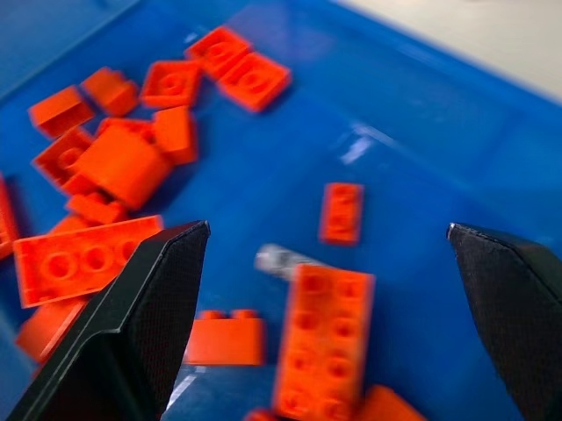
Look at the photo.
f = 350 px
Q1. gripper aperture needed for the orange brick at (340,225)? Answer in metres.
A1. 0.02

